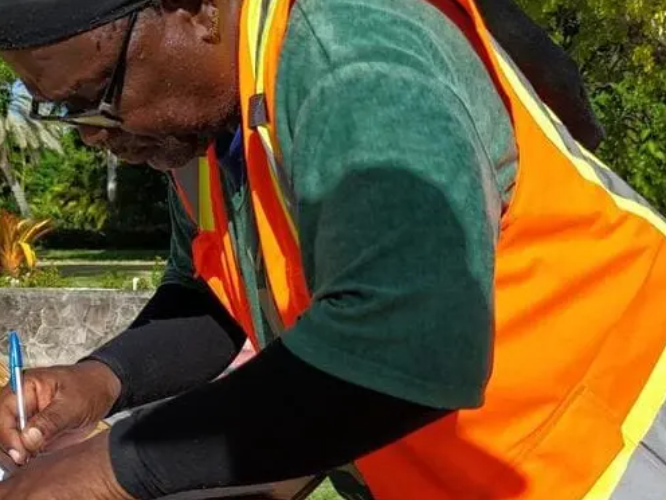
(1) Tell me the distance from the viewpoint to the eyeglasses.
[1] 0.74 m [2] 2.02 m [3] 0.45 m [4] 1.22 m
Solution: 4
